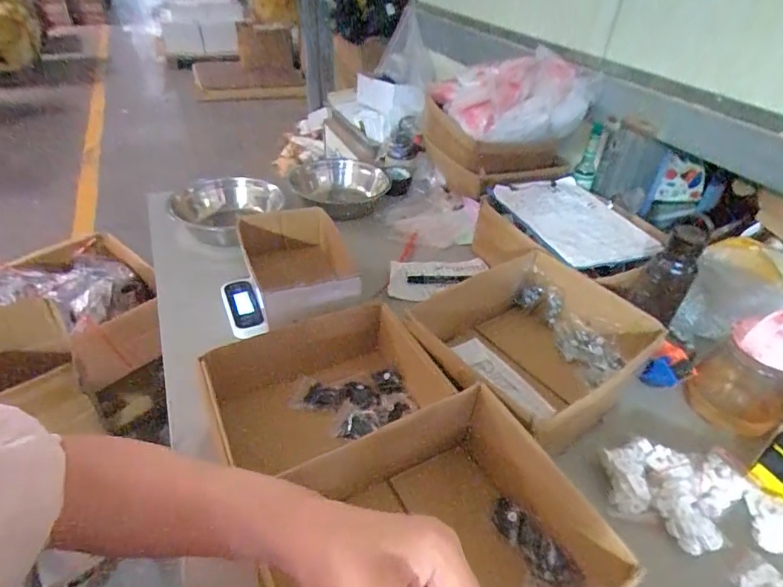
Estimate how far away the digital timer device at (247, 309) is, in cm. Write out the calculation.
Opposite edges: (236, 280), (252, 337)
True size: about 10.5 cm
Size in pixels = sqrt((252 - 236)^2 + (337 - 280)^2) = 59 px
Focal length: about 460 px
Depth = focal length * true size / size in pixels = 460 * 10.5 / 59 = 81.9 cm
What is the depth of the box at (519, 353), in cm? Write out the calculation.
Opposite edges: (436, 292), (605, 414)
True size: about 31.4 cm
Size in pixels = sqrt((605 - 436)^2 + (414 - 292)^2) = 208 px
Depth = focal length * true size / size in pixels = 460 * 31.4 / 208 = 69.4 cm
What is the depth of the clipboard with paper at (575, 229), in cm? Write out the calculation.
Opposite edges: (489, 193), (662, 246)
True size: about 35.7 cm
Size in pixels = sqrt((662 - 489)^2 + (246 - 193)^2) = 181 px
Depth = focal length * true size / size in pixels = 460 * 35.7 / 181 = 90.7 cm
